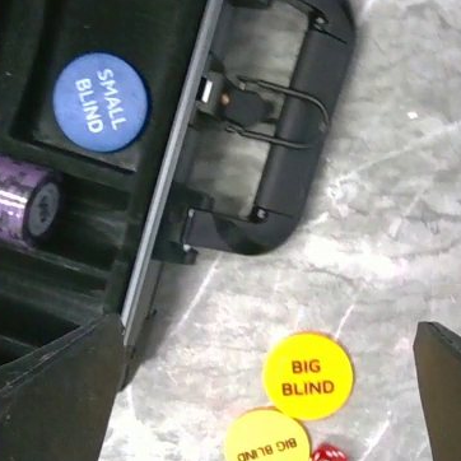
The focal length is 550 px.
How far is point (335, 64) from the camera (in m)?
0.264
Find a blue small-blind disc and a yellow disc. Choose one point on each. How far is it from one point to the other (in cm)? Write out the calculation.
Blue small-blind disc: pixel (99, 92), depth ≈ 27.8 cm
Yellow disc: pixel (310, 366), depth ≈ 30.0 cm
Offset in the image plane ≈ 17.8 cm
Depth offset = 30.0 - 27.8 = 2.2 cm
Straight-line distance = sqrt(offset in the image plane^2 + depth offset^2) = sqrt(17.8^2 + 2.2^2) = 17.9 cm
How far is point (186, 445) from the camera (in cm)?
31.4
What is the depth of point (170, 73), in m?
0.244
